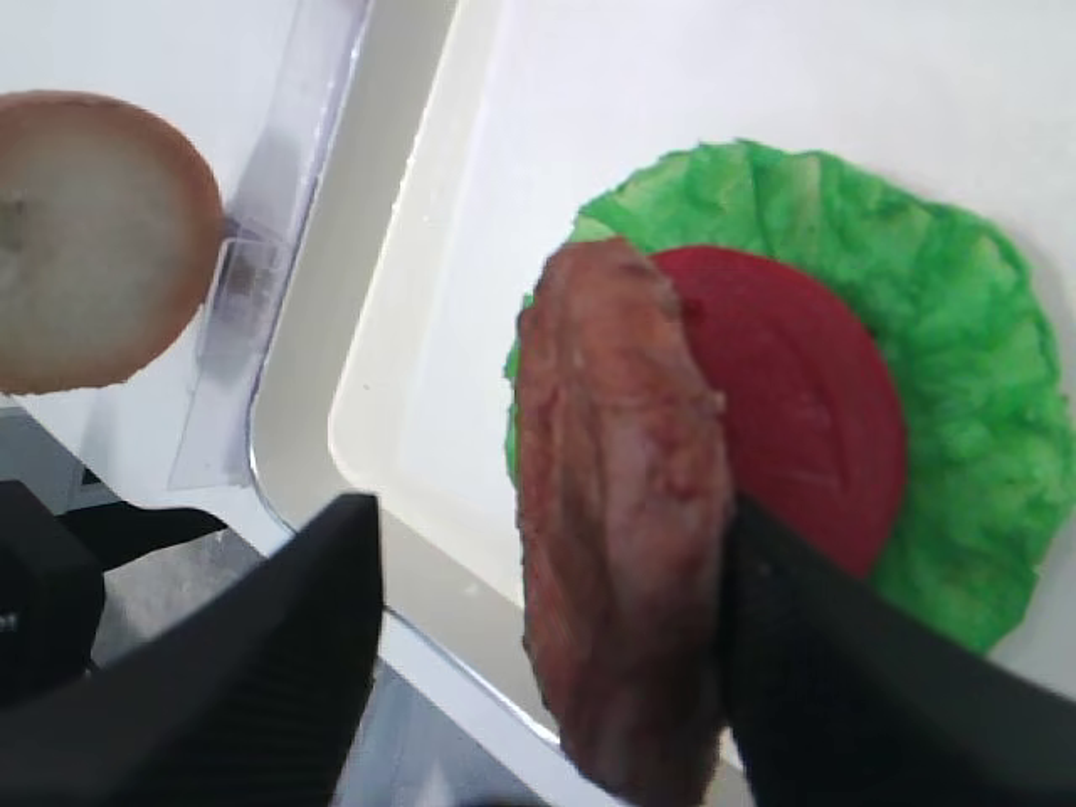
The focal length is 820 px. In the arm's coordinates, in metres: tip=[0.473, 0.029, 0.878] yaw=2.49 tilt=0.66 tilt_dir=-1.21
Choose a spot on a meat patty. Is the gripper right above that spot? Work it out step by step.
Meat patty: pixel (626, 483)
Going straight down, the gripper lands at: (539, 545)
Error right in the image ≈ 0.021 m
Error up in the image ≈ 0.014 m
Image right, in the arm's axes = (cos(yaw), sin(yaw)) = (cos(2.49), sin(2.49)) = (-0.795, 0.606)
Image up, in the arm's axes = (-sin(yaw), cos(yaw)) = (-0.606, -0.795)
Move = error right * image right + error up * image up = 0.021 * (-0.795, 0.606) + 0.014 * (-0.606, -0.795) = (-0.025, 0.002) m
Target = tip + move = (0.473, 0.029) + (-0.025, 0.002) = (0.448, 0.031) m
Length of the move = sqrt((-0.025)^2 + 0.002^2) = 0.025 m
Lined up (within 0.02 m)? 0.025 >= 0.02, so no
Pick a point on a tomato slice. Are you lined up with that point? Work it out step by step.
Tomato slice: pixel (801, 374)
Going straight down, the gripper lands at: (539, 545)
Error right in the image ≈ 0.022 m
Error up in the image ≈ 0.024 m
Image right, in the arm's axes = (cos(yaw), sin(yaw)) = (cos(2.49), sin(2.49)) = (-0.795, 0.606)
Image up, in the arm's axes = (-sin(yaw), cos(yaw)) = (-0.606, -0.795)
Move = error right * image right + error up * image up = 0.022 * (-0.795, 0.606) + 0.024 * (-0.606, -0.795) = (-0.032, -0.006) m
Target = tip + move = (0.473, 0.029) + (-0.032, -0.006) = (0.441, 0.023) m
Length of the move = sqrt((-0.032)^2 + (-0.006)^2) = 0.033 m
Lined up (within 0.02 m)? 0.033 >= 0.02, so no
